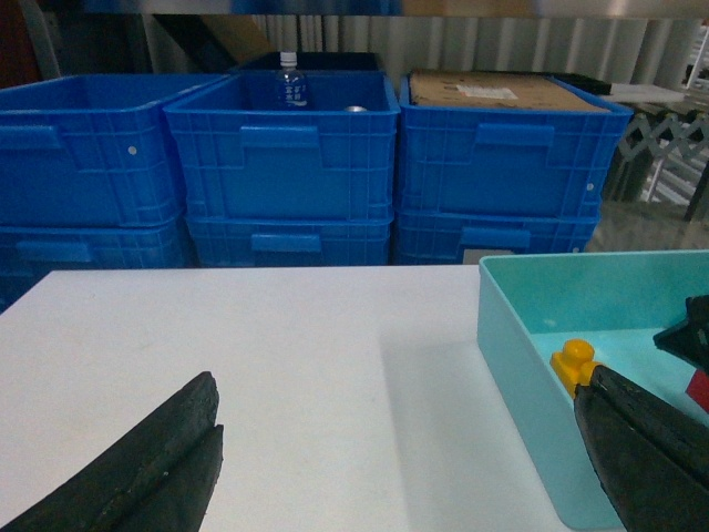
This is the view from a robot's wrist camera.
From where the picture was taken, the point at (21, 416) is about 40.9 centimeters away.
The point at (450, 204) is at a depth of 69.1 centimeters.
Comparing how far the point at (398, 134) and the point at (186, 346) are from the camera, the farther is the point at (398, 134).
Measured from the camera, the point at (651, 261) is 47.6 centimeters away.
